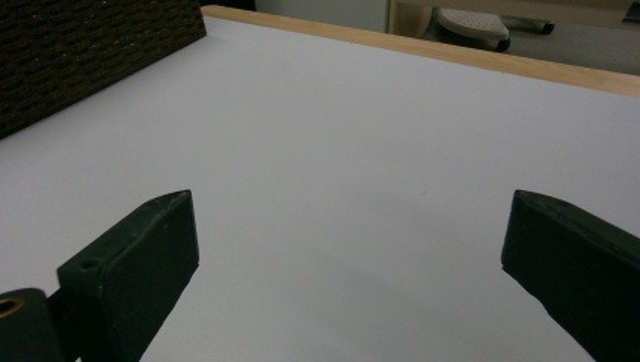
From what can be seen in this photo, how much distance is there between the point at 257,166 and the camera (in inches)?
11.58

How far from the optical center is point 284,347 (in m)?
0.184

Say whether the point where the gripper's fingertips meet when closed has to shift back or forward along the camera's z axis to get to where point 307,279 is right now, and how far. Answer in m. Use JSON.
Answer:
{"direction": "forward", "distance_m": 0.101}

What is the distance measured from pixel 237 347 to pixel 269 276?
46 millimetres

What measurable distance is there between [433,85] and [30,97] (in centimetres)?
44.3

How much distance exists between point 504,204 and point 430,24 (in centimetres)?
194.1

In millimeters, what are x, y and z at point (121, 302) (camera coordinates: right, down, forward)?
(-38, 24, 63)

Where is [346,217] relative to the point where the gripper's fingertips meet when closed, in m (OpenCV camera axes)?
(0.011, 0.021, 0.134)

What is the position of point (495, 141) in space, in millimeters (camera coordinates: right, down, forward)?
(159, -36, 294)

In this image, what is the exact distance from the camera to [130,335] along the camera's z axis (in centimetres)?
6.6

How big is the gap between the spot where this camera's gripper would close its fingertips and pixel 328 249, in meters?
0.123

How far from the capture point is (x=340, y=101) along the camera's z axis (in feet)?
1.172

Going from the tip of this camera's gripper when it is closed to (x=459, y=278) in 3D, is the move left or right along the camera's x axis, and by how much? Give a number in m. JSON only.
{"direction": "right", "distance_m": 0.080}

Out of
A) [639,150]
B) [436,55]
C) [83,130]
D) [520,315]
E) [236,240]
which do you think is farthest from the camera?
[436,55]

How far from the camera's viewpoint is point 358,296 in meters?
0.203

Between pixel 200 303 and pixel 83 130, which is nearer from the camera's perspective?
pixel 200 303

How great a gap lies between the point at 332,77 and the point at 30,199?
32.3 centimetres

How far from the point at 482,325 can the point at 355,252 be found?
0.280 ft

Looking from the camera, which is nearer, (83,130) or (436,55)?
(83,130)

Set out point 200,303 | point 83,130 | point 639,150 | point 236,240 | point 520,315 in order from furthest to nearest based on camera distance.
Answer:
point 83,130
point 639,150
point 236,240
point 200,303
point 520,315

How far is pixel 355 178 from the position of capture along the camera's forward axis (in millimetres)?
274

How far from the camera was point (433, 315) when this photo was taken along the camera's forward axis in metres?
0.191

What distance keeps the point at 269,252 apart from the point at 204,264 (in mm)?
45

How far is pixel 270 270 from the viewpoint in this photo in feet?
0.722

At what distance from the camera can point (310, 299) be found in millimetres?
204

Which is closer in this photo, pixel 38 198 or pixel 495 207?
pixel 495 207

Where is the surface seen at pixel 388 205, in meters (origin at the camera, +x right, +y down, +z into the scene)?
(0.053, 0.019, 0.252)
